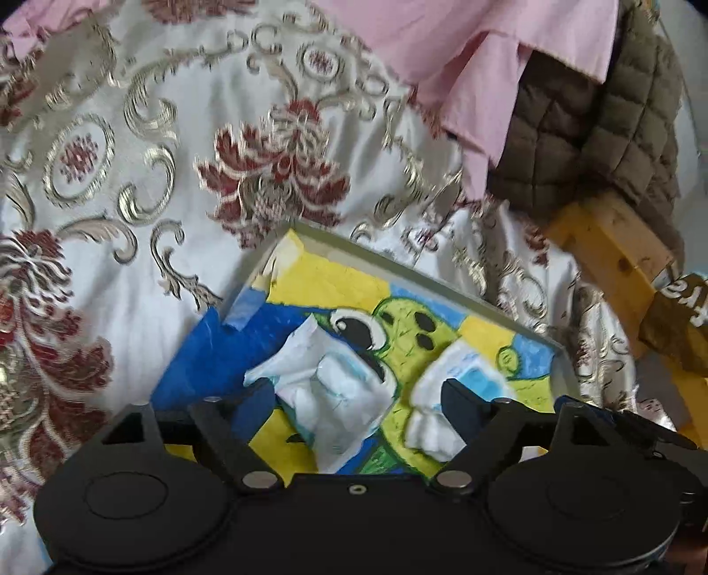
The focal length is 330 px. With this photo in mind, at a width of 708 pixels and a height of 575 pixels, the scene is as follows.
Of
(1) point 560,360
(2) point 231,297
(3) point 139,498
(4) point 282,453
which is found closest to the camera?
(3) point 139,498

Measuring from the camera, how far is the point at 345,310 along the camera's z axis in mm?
279

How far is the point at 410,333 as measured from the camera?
294 mm

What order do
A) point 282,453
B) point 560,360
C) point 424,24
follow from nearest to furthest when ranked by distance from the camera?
point 282,453 < point 560,360 < point 424,24

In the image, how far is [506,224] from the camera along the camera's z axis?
0.466 metres

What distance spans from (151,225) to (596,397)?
482 mm

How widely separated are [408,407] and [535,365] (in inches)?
7.53

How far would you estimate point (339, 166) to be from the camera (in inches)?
13.13

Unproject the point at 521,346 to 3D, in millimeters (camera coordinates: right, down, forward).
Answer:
(183, 46, 338)

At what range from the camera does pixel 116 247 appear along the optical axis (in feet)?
0.635

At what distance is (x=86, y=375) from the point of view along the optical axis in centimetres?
13.2

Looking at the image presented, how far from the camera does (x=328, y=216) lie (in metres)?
0.349

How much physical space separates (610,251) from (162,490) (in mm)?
625

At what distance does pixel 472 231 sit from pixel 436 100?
0.284 m

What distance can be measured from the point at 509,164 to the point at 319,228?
1.409 feet

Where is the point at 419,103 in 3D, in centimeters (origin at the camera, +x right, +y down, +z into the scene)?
(8.5, -28.6, 40.1)

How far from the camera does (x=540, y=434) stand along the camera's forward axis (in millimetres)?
83

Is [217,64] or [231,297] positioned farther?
[217,64]

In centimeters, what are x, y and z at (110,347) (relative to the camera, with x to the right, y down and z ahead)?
(-14.7, 2.5, 15.5)

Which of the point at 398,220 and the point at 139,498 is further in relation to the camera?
the point at 398,220

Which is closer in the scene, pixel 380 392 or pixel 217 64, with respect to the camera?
pixel 380 392

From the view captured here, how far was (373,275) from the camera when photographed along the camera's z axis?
0.312 metres

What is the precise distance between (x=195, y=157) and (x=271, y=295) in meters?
0.146
